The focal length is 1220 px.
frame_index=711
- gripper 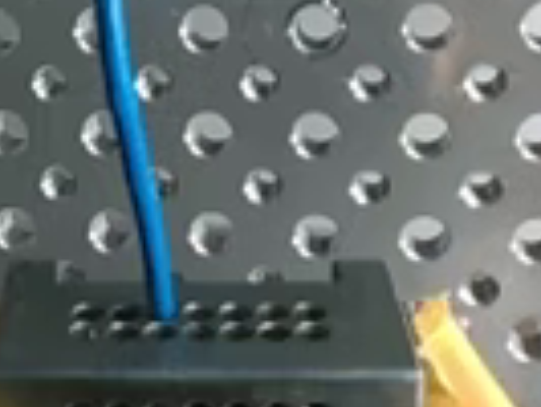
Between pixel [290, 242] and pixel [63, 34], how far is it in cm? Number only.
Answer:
5.8
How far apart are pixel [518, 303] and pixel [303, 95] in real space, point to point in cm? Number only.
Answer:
5.7
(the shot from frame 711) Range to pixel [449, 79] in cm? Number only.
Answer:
22.1
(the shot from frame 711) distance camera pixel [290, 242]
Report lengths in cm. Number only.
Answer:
23.5
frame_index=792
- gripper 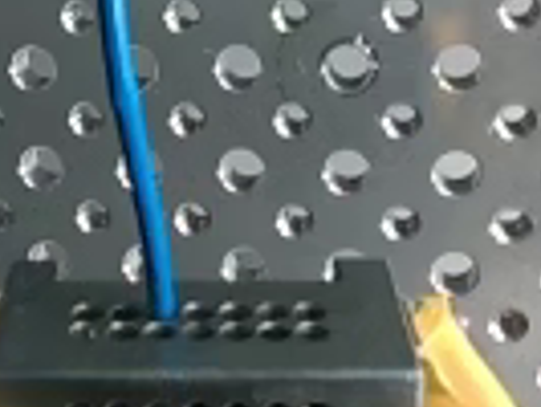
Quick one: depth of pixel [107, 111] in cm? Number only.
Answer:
23.3
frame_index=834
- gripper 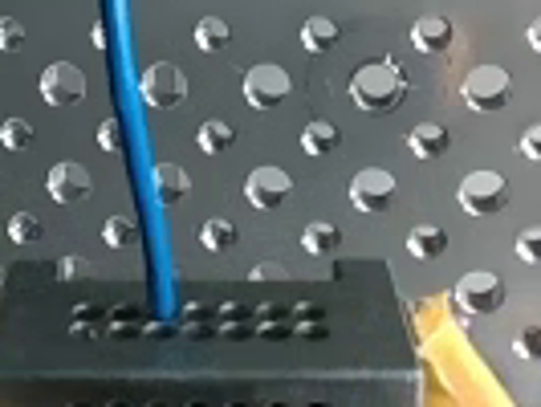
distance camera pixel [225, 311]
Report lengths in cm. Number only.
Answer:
13.0
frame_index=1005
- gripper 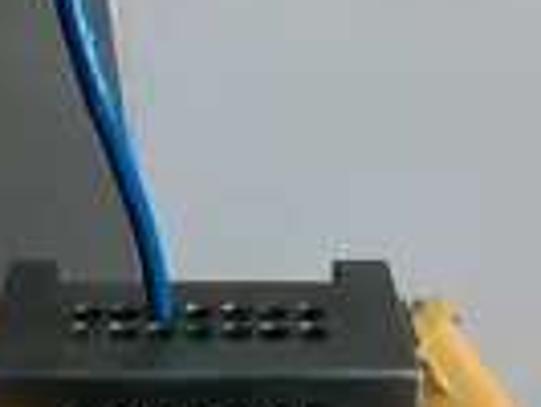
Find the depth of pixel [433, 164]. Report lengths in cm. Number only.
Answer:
109.3
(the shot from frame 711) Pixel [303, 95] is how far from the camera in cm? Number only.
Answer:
22.4
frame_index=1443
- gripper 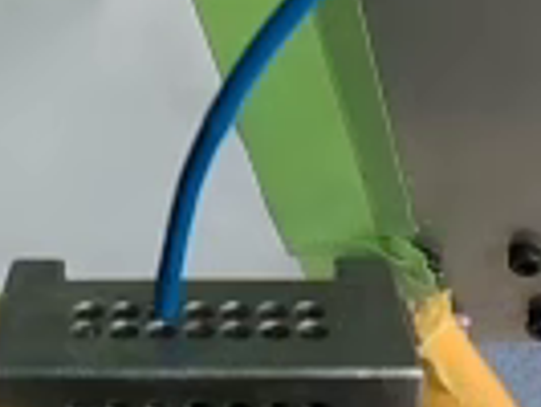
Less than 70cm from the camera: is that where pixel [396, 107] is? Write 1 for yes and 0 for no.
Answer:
1
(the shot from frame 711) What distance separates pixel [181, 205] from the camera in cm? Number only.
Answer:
23.4
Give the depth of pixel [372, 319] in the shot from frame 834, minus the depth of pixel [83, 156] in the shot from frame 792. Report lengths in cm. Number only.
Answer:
-10.8
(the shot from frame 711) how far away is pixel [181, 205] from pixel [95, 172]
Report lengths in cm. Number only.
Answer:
1.8
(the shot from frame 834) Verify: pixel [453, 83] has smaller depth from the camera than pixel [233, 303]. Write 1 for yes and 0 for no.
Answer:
0
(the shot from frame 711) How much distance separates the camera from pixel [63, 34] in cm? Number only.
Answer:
22.5
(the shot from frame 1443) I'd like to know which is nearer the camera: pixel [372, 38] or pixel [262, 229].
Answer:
pixel [372, 38]
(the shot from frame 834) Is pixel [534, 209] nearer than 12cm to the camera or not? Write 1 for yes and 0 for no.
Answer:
0
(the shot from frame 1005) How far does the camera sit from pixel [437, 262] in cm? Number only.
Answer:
115.0
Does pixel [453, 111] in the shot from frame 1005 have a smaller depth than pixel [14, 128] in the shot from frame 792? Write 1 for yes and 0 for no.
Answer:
0
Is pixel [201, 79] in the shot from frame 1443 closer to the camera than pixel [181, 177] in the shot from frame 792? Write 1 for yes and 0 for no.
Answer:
0
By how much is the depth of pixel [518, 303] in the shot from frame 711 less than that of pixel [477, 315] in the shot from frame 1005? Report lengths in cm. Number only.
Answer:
96.1
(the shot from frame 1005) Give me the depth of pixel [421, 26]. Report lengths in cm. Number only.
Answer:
101.7
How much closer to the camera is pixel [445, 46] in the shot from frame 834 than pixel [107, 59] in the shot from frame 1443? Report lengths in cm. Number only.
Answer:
12.5
